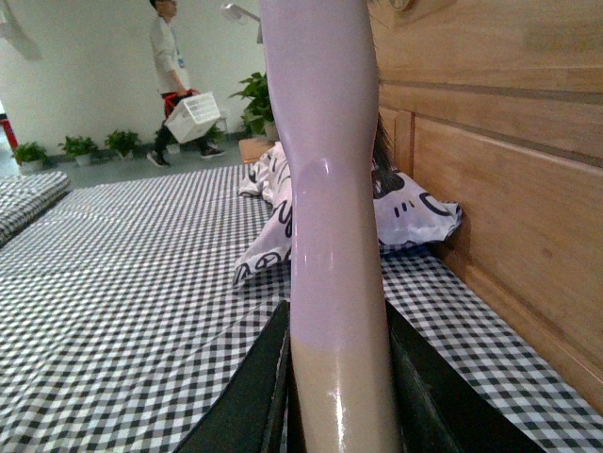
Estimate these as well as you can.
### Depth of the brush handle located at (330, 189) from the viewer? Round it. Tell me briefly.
About 0.10 m from the camera.

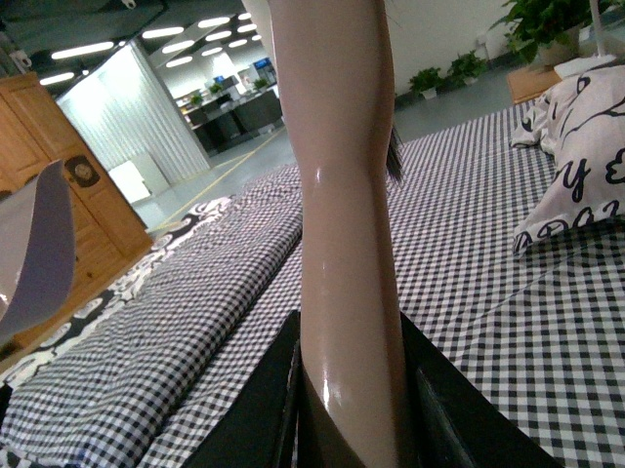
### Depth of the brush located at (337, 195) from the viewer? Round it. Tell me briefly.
About 0.10 m from the camera.

